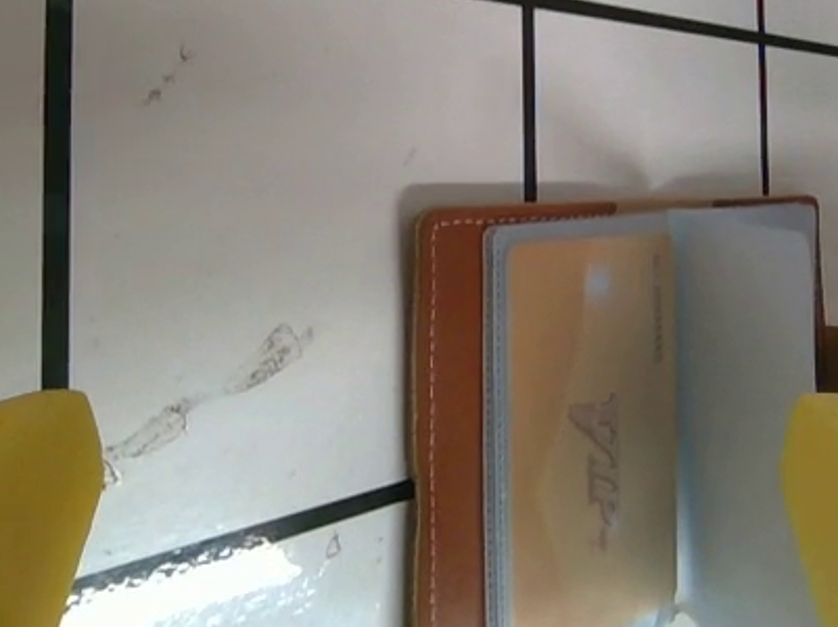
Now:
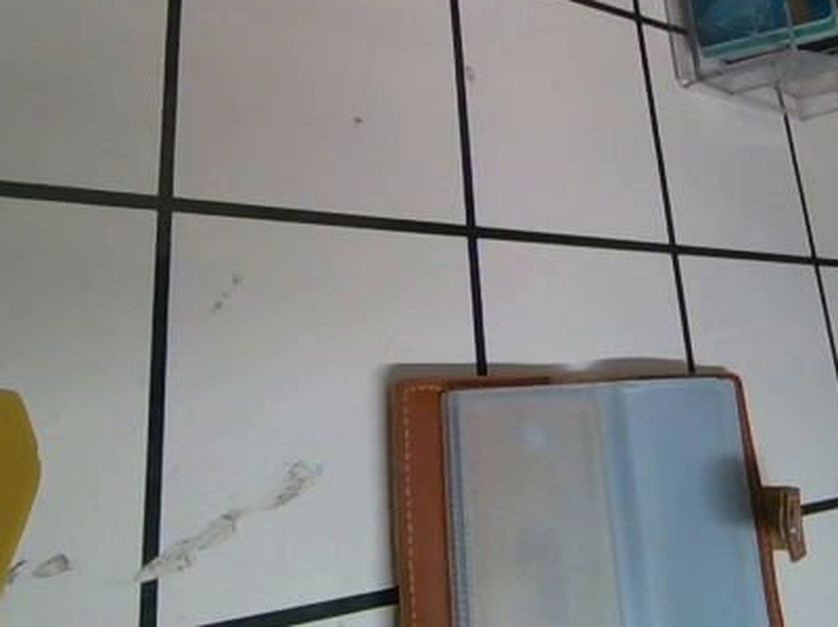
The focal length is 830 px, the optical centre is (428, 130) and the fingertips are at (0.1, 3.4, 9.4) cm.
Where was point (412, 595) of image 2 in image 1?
[432, 493]
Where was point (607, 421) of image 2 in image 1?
[679, 262]
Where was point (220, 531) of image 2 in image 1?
[163, 430]
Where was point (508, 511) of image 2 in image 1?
[558, 378]
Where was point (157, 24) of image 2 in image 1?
out of view
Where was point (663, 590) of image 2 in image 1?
[722, 458]
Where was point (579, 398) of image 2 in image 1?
[650, 233]
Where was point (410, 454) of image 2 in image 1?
[437, 311]
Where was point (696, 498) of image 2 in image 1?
[766, 350]
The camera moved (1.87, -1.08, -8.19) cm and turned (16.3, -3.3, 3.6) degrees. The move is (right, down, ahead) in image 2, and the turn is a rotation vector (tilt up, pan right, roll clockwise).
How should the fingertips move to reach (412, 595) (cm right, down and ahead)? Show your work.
Match in image 1: (432, 493)
Lens distortion: small
Without the rotation = (432, 493) rotated by (-16.3, 3.3, -3.6) degrees = (521, 823)
Disparity in y = 823 - 595 = 228 px
Pixels from centre = 823 - 130 = 693 px
Depth = (focal length × move down - pixels from centre × move ahead) / disparity = (830 × (-1.08) - 693 × (-8.19)) / 228 = (-896.4 - (-5675.67)) / 228 = 4779.27 / 228 = 21.0 cm
Right of the camera = (x - centre x) × depth / focal length = (412 - 428) × 21.0 / 830 = -0.4 cm
Down from the camera = (y - centre y) × depth / focal length = (595 - 130) × 21.0 / 830 = 11.8 cm
Offset = (right, down, depth) - fingertips = (-0.4, 11.8, 21.0) - (0.1, 3.4, 9.4) = (-0.5, 8.4, 11.6) cm
If I closed now, would that point be between the fingertips? no
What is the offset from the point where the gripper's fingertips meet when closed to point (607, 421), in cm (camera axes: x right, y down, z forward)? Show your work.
Match in image 1: (679, 262)
Lens distortion: small
Without the rotation = (679, 262) rotated by (-16.3, 3.3, -3.6) degrees = (775, 508)
Disparity in x = 775 - 607 = 168 px
Pixels from centre = 775 - 428 = 347 px
Depth = (focal length × move right - pixels from centre × move ahead) / disparity = (830 × 1.87 - 347 × (-8.19)) / 168 = (1552.1 - (-2841.93)) / 168 = 4394.03 / 168 = 26.2 cm
Right of the camera = (x - centre x) × depth / focal length = (607 - 428) × 26.2 / 830 = 5.7 cm
Down from the camera = (y - centre y) × depth / focal length = (421 - 130) × 26.2 / 830 = 9.2 cm
Offset = (right, down, depth) - fingertips = (5.7, 9.2, 26.2) - (0.1, 3.4, 9.4) = (5.6, 5.8, 16.8) cm
If I closed now, would that point be between the fingertips? no
